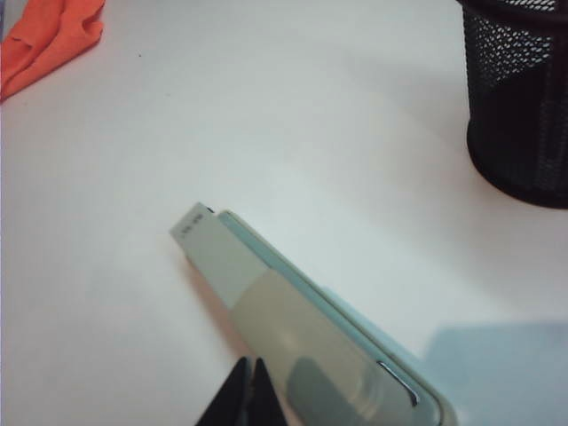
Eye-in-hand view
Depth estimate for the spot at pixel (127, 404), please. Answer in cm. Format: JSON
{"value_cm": 20.8}
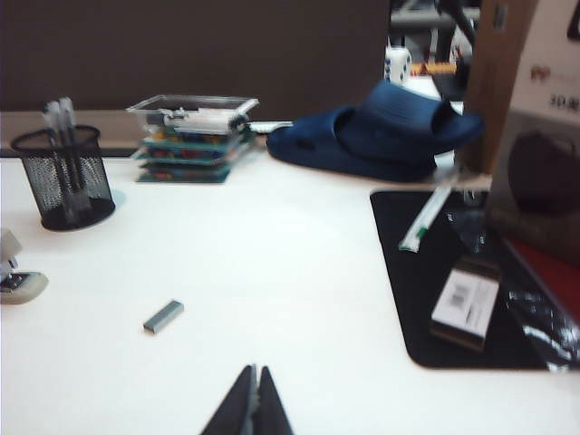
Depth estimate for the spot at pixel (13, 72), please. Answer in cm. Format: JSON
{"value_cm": 74.3}
